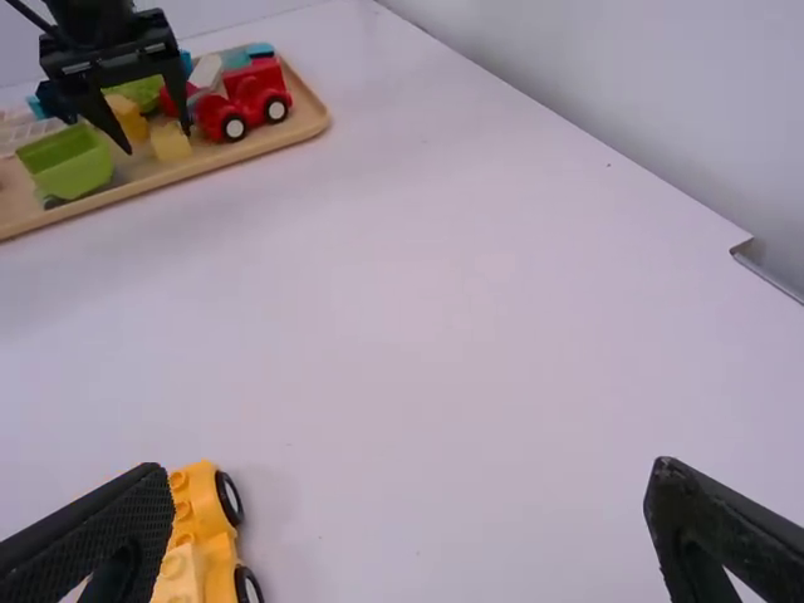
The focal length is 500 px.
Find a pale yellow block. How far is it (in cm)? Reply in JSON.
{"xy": [168, 141], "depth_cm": 47.6}
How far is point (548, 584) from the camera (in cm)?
21.4
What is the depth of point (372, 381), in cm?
29.4
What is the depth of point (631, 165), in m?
0.42
